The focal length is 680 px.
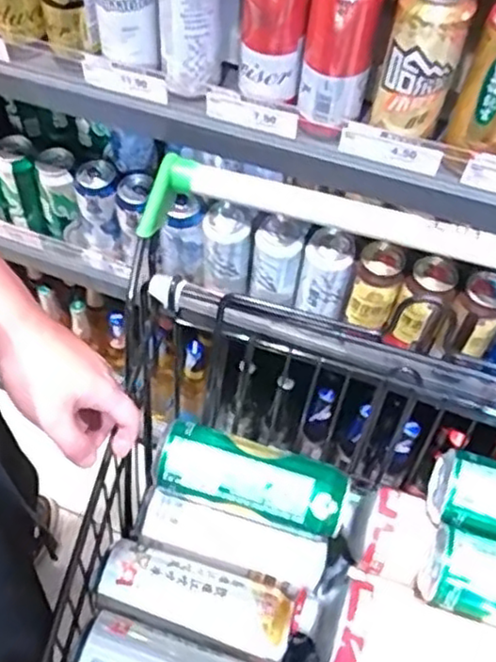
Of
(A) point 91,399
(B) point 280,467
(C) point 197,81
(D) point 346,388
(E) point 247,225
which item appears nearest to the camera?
(A) point 91,399

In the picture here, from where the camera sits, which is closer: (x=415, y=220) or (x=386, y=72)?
(x=415, y=220)

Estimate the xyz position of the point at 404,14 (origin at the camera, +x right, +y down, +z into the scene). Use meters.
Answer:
(0.137, -0.279, 0.620)

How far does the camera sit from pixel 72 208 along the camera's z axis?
1.01m

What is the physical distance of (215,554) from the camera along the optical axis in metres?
0.62

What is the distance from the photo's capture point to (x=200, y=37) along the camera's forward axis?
708 mm

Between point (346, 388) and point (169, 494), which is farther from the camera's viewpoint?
point (346, 388)

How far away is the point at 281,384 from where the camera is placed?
1155mm

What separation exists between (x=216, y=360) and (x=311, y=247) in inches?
13.79

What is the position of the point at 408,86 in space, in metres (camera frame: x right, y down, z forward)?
(0.149, -0.230, 0.660)

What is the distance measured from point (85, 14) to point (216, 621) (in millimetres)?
627

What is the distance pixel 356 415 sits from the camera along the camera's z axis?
1.13 m

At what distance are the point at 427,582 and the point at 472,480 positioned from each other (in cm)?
9.2

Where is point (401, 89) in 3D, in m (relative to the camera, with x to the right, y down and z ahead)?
(0.144, -0.229, 0.666)

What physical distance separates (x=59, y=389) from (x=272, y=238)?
48.8 cm

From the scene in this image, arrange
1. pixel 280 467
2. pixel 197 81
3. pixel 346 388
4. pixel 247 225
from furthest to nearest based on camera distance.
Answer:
pixel 346 388 > pixel 247 225 > pixel 197 81 > pixel 280 467

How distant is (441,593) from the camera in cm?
56.3

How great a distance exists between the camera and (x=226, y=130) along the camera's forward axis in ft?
2.49

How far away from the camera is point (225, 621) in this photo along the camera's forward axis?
0.57m

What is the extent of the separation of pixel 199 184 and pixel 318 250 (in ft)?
1.03

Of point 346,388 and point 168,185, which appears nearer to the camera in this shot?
point 168,185

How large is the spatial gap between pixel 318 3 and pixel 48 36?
1.029 ft

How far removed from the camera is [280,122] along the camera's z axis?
2.404ft
